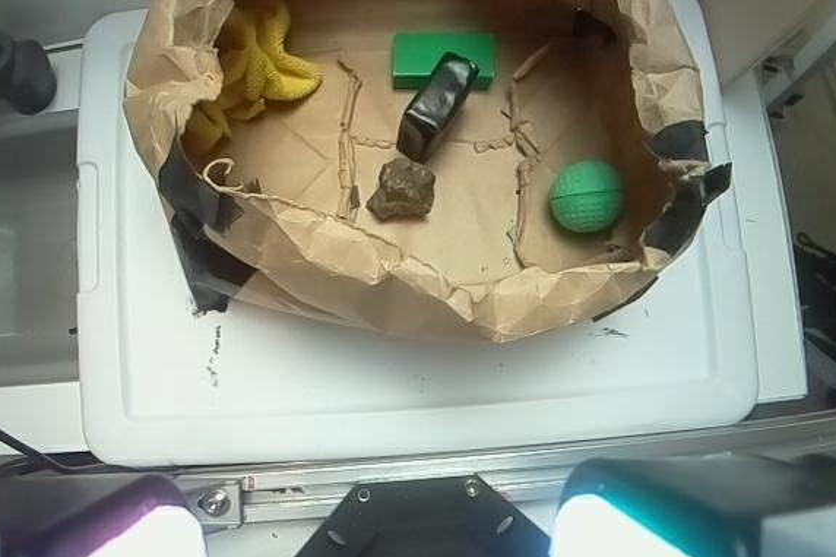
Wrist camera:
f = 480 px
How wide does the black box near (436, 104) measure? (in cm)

The black box near (436, 104): about 2.3 centimetres.

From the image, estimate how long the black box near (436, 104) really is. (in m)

About 0.061 metres, I think.

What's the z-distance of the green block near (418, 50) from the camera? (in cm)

Close to 28.8 centimetres.

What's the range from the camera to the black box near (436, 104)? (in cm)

Close to 26.3 centimetres.

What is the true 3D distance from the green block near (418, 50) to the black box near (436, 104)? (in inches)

It comes to 2.1 inches.

